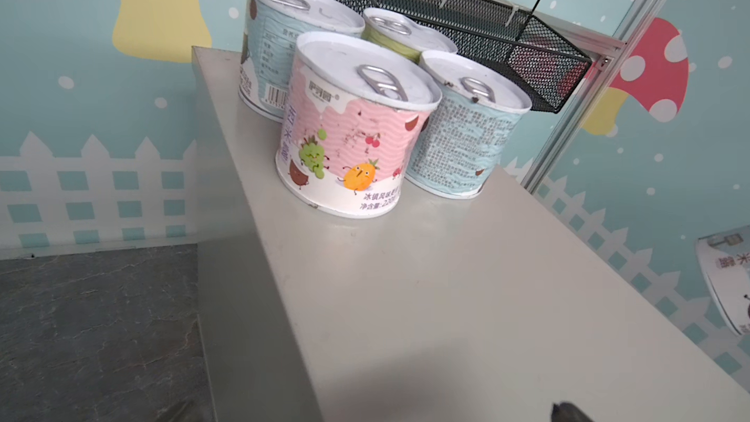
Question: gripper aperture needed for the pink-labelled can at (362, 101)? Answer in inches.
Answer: It's about 2.5 inches across.

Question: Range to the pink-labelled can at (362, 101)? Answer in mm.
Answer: It's 148 millimetres away.

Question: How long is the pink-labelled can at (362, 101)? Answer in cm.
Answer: That's around 9.0 centimetres.

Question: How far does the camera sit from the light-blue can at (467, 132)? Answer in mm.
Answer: 205 millimetres.

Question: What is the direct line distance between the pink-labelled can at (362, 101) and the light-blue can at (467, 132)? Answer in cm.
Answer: My estimate is 8.3 centimetres.

